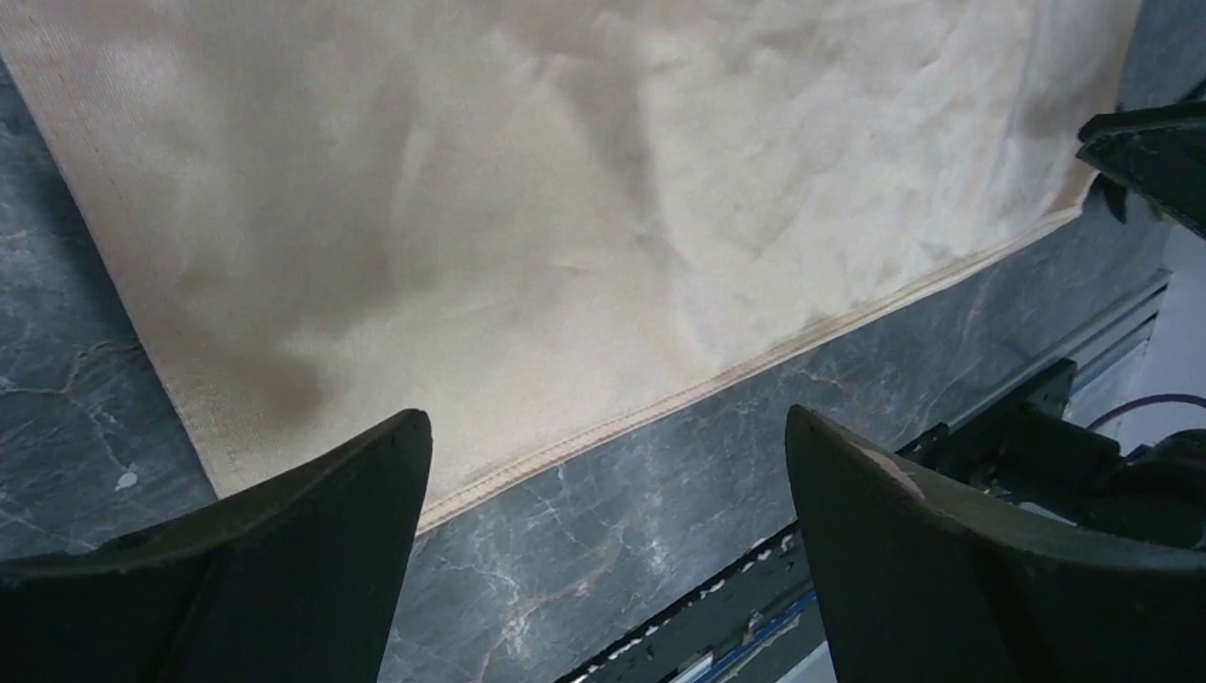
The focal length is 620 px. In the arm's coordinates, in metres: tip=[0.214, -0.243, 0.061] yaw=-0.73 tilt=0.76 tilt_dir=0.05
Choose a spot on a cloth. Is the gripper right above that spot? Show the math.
Cloth: at (504, 214)
Spot straight below the gripper: (508, 352)
Error right in the image ≈ 0.001 m
Error up in the image ≈ 0.042 m
Image right, in the arm's axes = (cos(yaw), sin(yaw)) = (cos(-0.73), sin(-0.73)) = (0.745, -0.667)
Image up, in the arm's axes = (-sin(yaw), cos(yaw)) = (0.667, 0.745)
Move = error right · image right + error up · image up = 0.001 · (0.745, -0.667) + 0.042 · (0.667, 0.745) = (0.029, 0.031) m
Goal = tip + move = (0.214, -0.243) + (0.029, 0.031) = (0.243, -0.212) m
Length of the move = √(0.029² + 0.031²) = 0.042 m
Lined up (within 0.02 m)? 0.042 ≥ 0.02, so no
